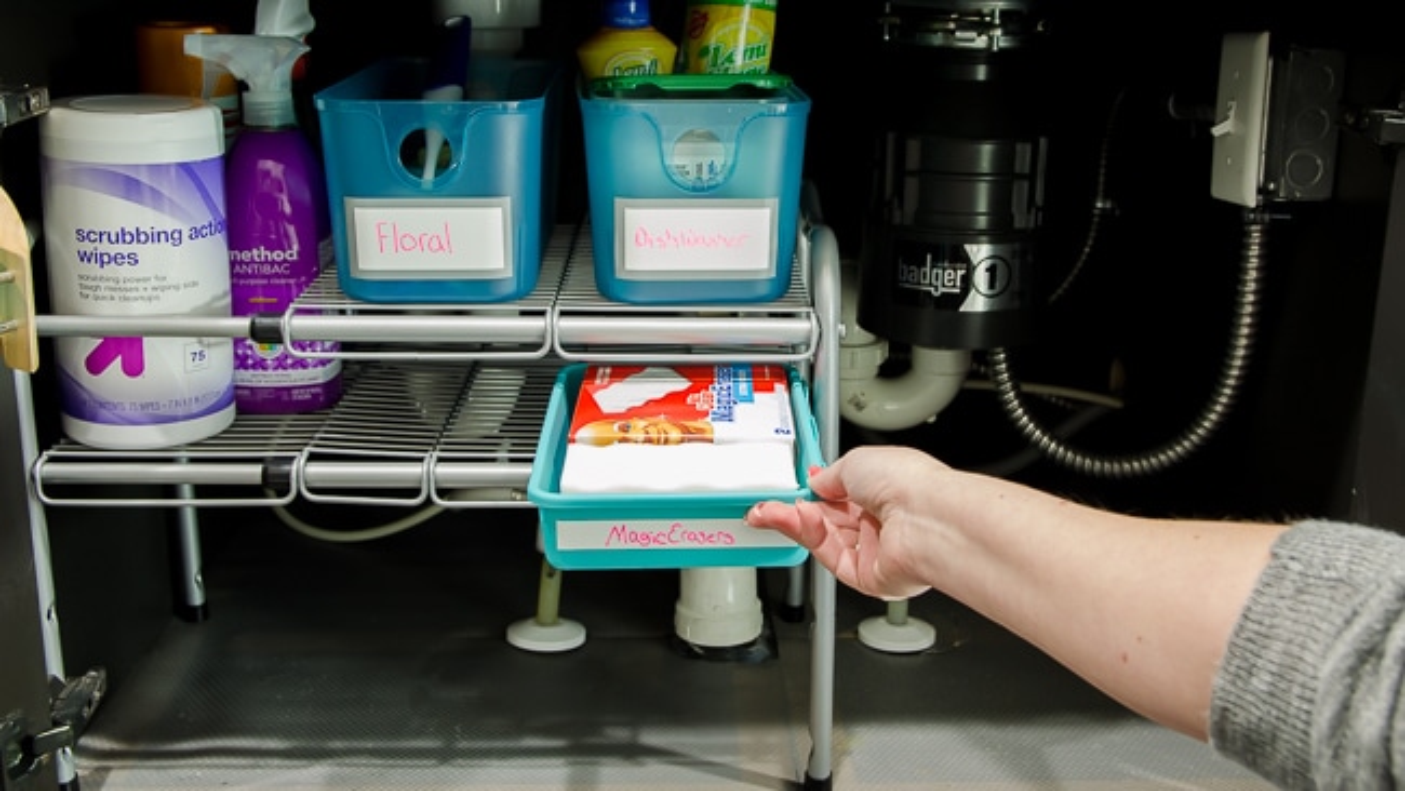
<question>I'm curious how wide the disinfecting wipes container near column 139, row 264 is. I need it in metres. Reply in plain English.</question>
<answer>To grasp the disinfecting wipes container near column 139, row 264, the gripper must open about 0.106 metres.</answer>
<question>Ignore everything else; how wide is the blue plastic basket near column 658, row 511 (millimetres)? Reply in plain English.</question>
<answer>Width-wise, the blue plastic basket near column 658, row 511 comes in at 160 millimetres.</answer>
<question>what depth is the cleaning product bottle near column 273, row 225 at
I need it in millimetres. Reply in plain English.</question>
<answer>In this image, the depth of the cleaning product bottle near column 273, row 225 is roughly 1525 millimetres.</answer>
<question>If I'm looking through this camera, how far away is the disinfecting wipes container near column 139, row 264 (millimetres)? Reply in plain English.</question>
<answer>The disinfecting wipes container near column 139, row 264 lies at roughly 1432 millimetres from the camera.</answer>
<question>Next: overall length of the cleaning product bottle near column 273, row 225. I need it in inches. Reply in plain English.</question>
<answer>Tip to tip, the cleaning product bottle near column 273, row 225 measures about 9.5 inches.</answer>
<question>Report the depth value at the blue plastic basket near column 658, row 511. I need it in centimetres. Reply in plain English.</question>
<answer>The distance from the camera to the blue plastic basket near column 658, row 511 is 134.2 centimetres.</answer>
